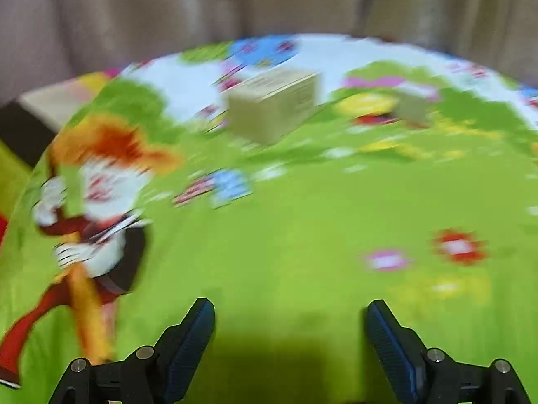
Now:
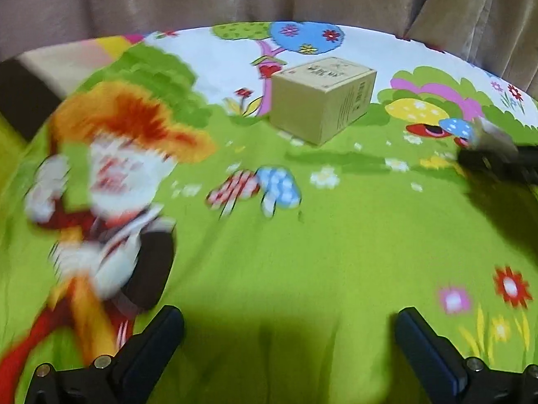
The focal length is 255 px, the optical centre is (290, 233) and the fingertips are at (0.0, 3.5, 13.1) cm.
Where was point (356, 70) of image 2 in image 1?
[296, 77]
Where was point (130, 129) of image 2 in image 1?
[113, 152]
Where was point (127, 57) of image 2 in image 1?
[107, 92]
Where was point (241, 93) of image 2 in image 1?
[208, 110]
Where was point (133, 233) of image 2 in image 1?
[118, 231]
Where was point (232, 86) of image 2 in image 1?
[199, 105]
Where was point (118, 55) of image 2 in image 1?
[100, 90]
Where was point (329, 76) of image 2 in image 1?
[268, 86]
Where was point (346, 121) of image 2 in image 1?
[296, 121]
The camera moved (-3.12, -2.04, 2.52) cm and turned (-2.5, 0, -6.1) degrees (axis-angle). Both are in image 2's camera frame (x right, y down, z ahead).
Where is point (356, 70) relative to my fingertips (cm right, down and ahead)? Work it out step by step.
Match in image 1: (296, 77)
Lens distortion: too large to triangulate
Estimated depth ≈ 18.6 cm
Right of the camera ≈ 5.9 cm
Down from the camera ≈ -14.4 cm
From the fingertips = (right, down, depth) − fingertips = (5.9, -14.4, 18.6) − (0.0, 3.5, 13.1) = (5.9, -17.9, 5.5) cm
Between the fingers? no
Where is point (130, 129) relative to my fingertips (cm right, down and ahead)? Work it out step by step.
Match in image 1: (113, 152)
Lens distortion: too large to triangulate
Estimated depth ≈ 14.9 cm
Right of the camera ≈ -11.8 cm
Down from the camera ≈ -7.7 cm
From the fingertips = (right, down, depth) − fingertips = (-11.8, -7.7, 14.9) − (0.0, 3.5, 13.1) = (-11.8, -11.2, 1.8) cm
Between the fingers? no
